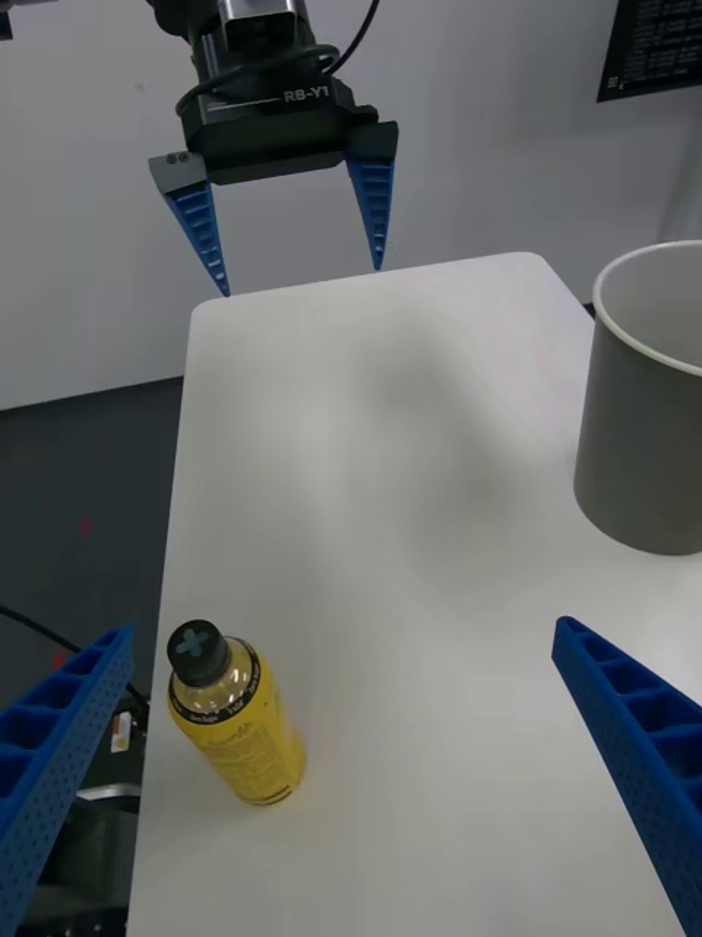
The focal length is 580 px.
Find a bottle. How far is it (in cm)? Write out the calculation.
Location: (233, 719)
Edges: (194, 744), (272, 678)
Size in pixels = √((272 - 194)² + (744 - 678)²) = 102 px
Real size ≈ 5.7 cm
Depth = focal length · real size / size in pixels = 580 · 5.7 / 102 = 32.4 cm
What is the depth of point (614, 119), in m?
1.658
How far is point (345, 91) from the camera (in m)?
0.391
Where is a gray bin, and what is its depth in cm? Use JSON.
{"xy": [651, 396], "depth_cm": 42.8}
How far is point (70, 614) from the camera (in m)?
1.445
